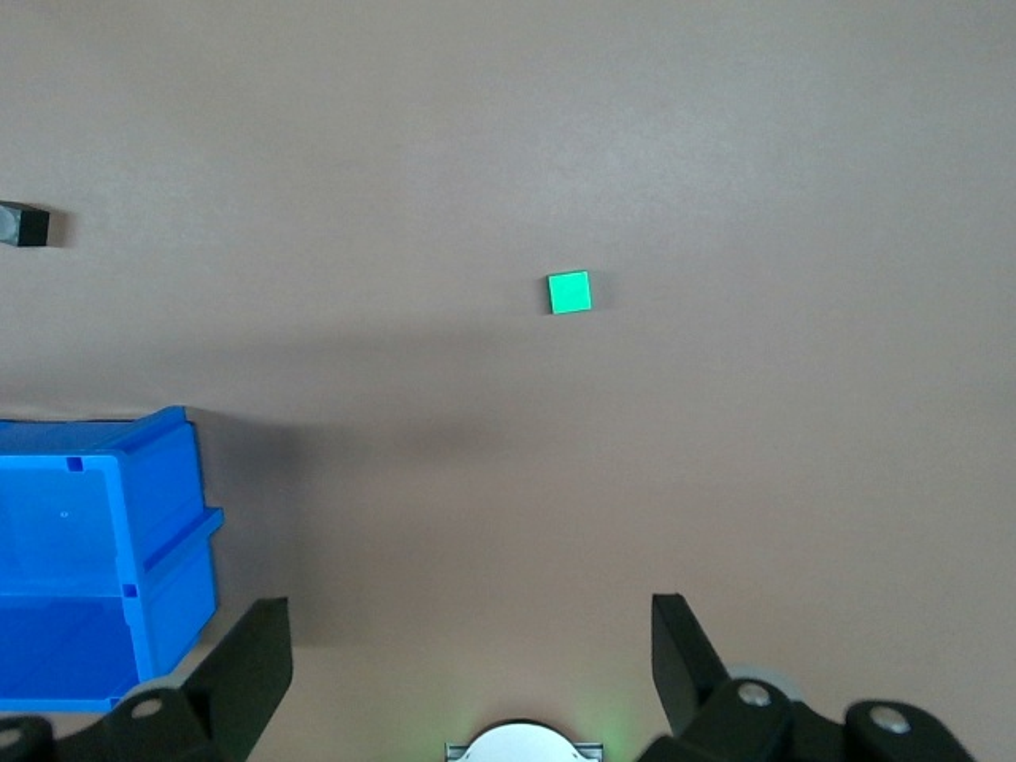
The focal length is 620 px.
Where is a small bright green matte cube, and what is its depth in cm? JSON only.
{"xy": [569, 286], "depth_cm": 56.6}
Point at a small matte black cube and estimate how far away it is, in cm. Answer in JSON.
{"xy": [23, 223], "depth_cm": 56.9}
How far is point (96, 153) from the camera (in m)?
0.58
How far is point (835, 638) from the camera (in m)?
0.67
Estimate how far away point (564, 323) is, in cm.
60.1
